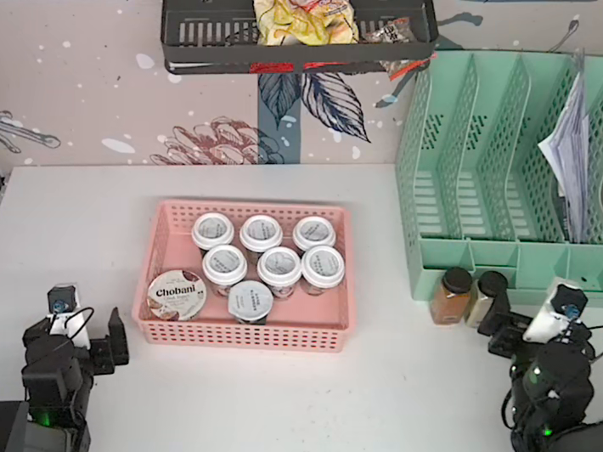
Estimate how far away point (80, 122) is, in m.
1.19
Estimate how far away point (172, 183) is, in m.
1.25
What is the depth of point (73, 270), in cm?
109.0
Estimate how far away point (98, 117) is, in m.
1.19
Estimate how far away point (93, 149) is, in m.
1.24
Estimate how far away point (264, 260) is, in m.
1.01
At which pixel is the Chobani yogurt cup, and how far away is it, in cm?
(177, 295), 99.4 cm
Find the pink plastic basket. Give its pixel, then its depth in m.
(222, 274), 0.993 m
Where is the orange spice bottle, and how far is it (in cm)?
(444, 309), 97.7 cm
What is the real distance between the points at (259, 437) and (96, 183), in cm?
62.4
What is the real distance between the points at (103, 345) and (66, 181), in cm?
51.2
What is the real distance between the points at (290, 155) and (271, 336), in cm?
43.8
